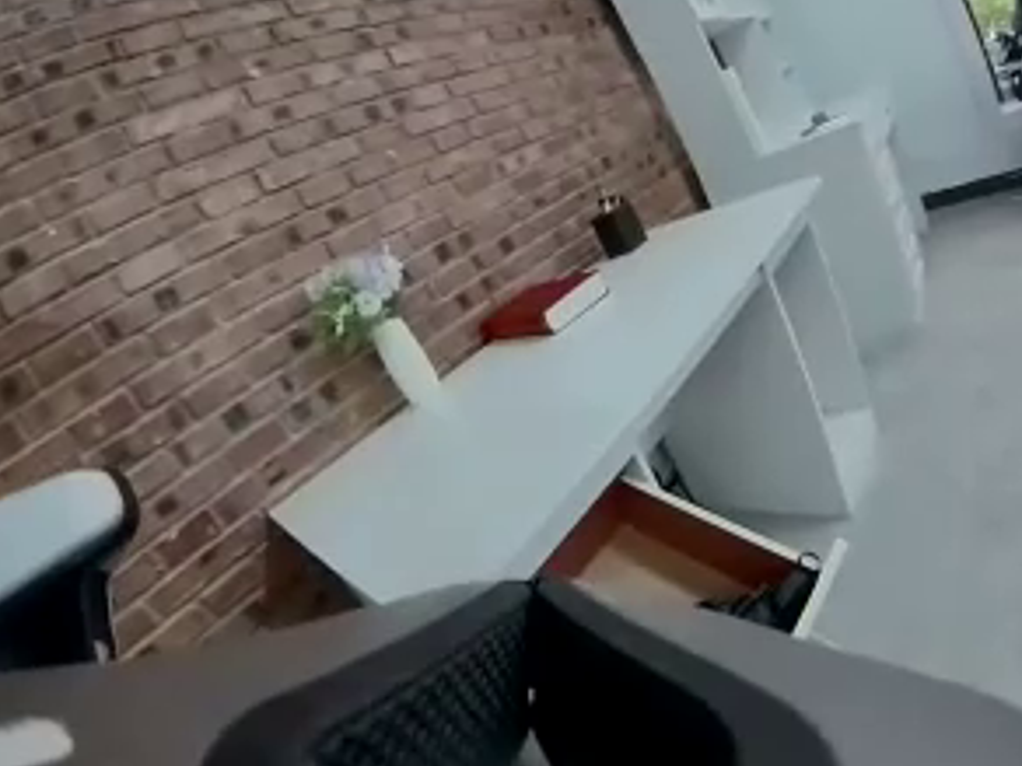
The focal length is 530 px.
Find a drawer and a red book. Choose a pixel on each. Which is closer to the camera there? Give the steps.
Drawer: pixel (645, 543), depth ≈ 70.0 cm
Red book: pixel (551, 306), depth ≈ 100.8 cm
Comparison: 70.0 < 100.8
Answer: drawer
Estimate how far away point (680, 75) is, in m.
1.72
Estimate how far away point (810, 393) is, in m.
1.04
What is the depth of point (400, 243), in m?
1.11
